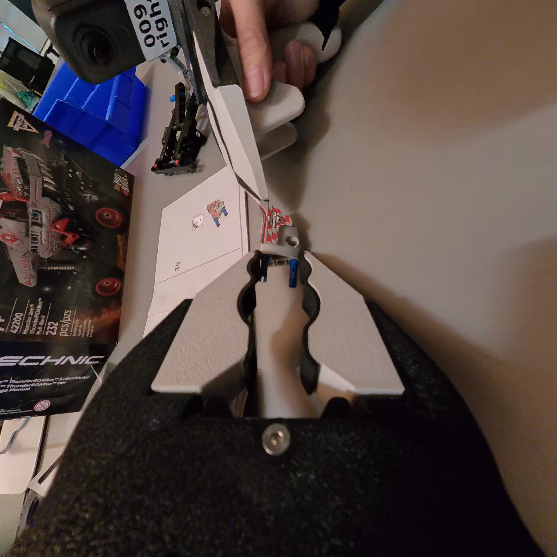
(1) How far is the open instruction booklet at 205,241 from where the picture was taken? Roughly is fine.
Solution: 22cm
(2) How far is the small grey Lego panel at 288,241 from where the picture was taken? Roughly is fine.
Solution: 16cm
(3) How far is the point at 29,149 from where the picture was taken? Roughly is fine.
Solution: 26cm
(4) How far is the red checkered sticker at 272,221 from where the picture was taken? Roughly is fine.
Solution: 15cm
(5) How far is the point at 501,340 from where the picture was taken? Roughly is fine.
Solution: 10cm
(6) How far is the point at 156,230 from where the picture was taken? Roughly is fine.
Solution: 28cm
